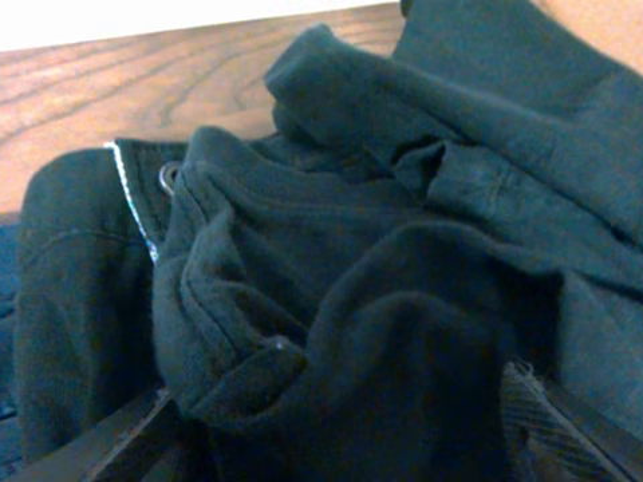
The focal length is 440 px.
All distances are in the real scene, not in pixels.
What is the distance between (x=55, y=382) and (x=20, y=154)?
13.7 centimetres

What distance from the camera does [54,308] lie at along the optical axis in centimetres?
10.2

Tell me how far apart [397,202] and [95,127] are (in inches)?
5.89

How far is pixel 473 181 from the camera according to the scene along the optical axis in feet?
0.428

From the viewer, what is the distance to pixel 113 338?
0.102 metres

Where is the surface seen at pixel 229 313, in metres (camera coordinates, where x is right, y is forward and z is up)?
(-0.018, 0.086, -0.014)

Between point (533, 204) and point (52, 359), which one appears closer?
point (52, 359)

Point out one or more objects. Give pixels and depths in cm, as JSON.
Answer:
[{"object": "white-edged hem", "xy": [133, 200], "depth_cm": 11.8}]

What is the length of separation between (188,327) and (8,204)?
5.67 inches

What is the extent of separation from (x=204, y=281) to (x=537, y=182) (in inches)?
3.95

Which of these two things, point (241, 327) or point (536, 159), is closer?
point (241, 327)

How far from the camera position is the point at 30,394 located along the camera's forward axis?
9.6 cm

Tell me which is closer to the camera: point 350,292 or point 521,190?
point 350,292

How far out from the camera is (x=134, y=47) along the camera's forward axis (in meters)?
0.226

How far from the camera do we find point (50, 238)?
0.111 m

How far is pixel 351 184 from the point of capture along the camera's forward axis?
0.135 meters

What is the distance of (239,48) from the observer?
0.236 metres

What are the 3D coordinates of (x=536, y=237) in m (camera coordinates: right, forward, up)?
(0.065, 0.126, 0.001)
